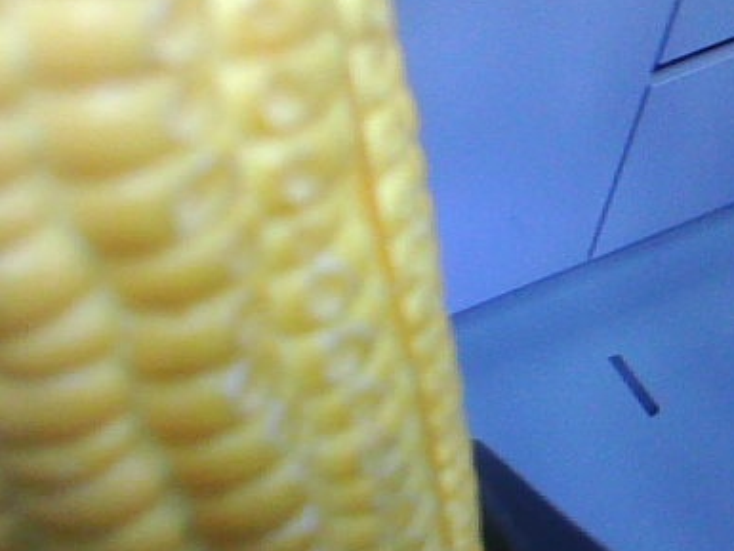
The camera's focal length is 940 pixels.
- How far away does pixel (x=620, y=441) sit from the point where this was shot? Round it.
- 44 inches
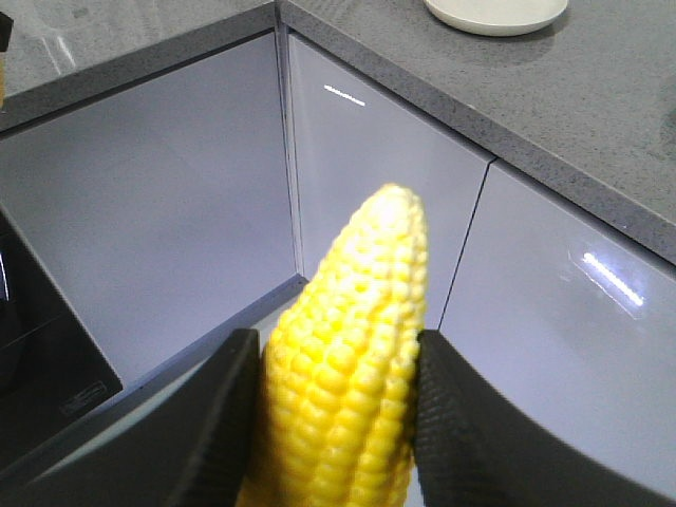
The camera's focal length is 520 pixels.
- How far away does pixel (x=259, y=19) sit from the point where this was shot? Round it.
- 33 inches
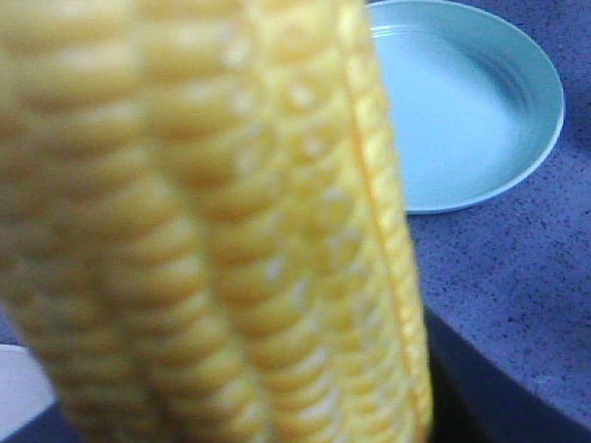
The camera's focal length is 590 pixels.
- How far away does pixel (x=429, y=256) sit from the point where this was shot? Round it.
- 14 inches
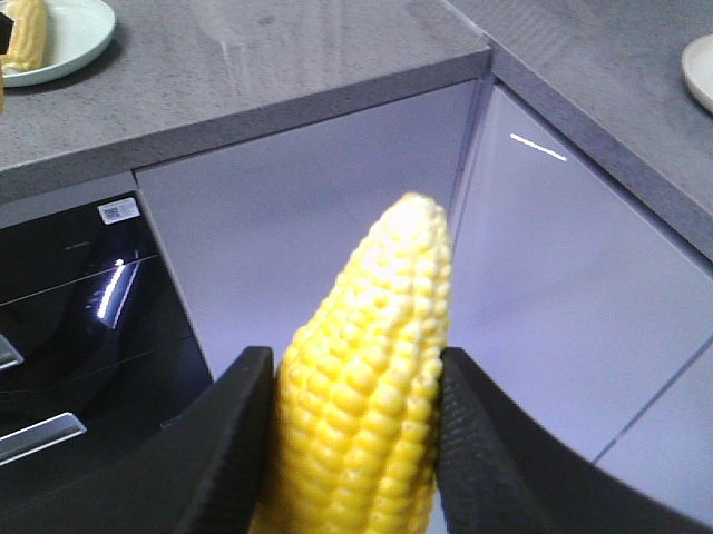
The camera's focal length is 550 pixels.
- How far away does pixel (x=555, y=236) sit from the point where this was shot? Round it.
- 28 inches
